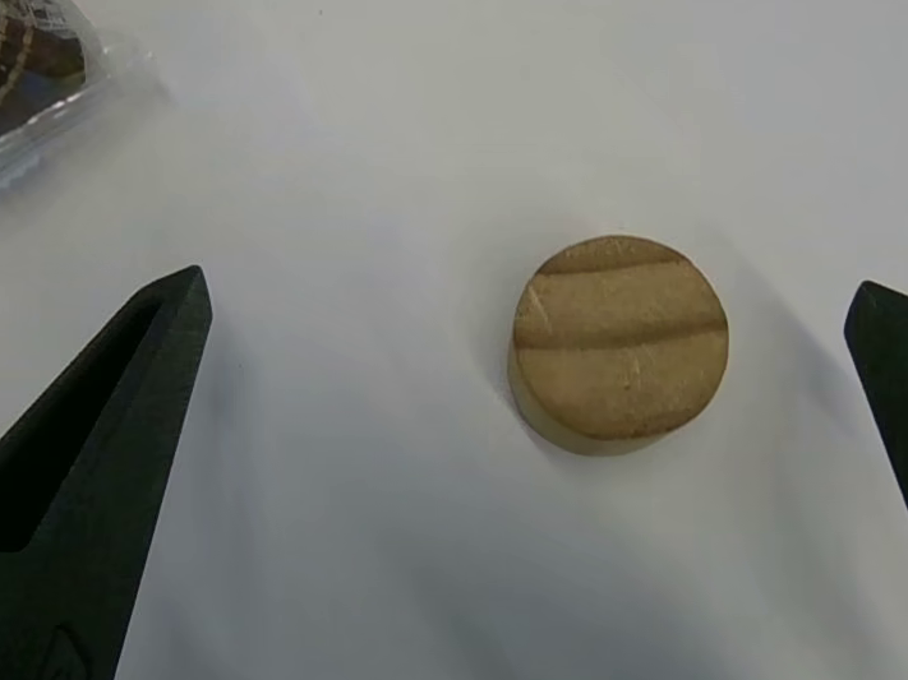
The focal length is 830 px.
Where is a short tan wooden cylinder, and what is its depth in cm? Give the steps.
Location: (620, 341)
Opposite edges: (510, 345), (728, 345)
Size in the image = 728 - 510 = 218 px
True size: about 3.3 cm
Depth = focal length * true size / size in the image = 830 * 3.3 / 218 = 12.6 cm
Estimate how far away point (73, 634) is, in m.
0.081
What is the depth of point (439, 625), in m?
0.142
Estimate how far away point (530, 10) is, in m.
0.181
